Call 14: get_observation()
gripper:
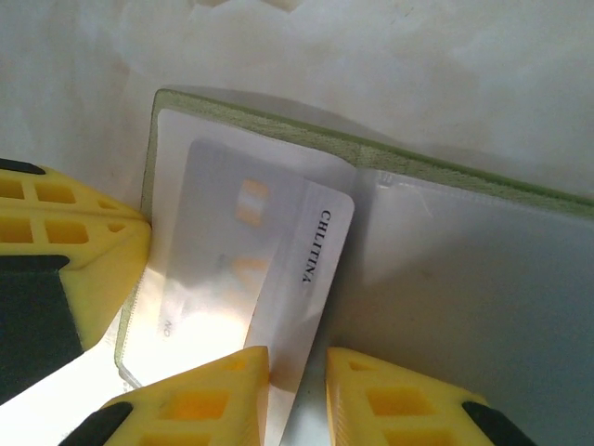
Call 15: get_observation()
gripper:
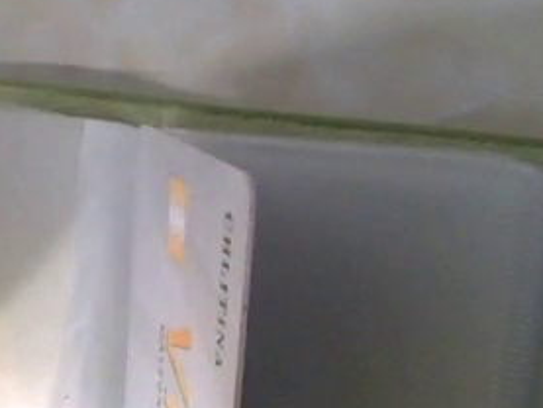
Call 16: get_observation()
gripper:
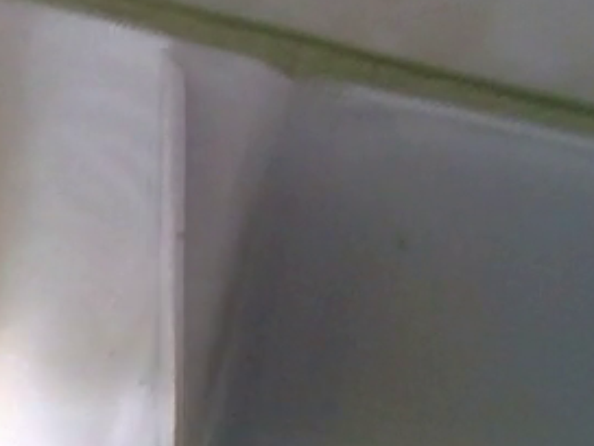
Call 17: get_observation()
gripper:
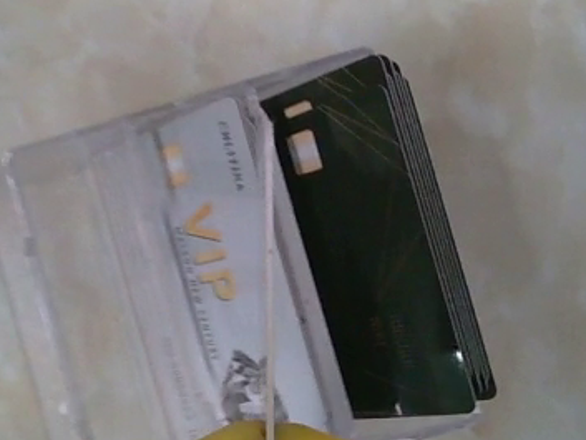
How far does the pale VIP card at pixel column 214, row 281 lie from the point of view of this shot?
179 mm
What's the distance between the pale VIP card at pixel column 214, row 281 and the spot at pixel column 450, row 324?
63 mm
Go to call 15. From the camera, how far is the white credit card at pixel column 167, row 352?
122 mm
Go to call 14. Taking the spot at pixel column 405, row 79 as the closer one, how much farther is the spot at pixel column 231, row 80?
22 mm
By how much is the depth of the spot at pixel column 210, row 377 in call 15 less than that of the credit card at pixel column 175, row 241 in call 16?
27 mm
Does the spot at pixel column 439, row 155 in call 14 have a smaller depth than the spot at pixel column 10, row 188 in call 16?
yes
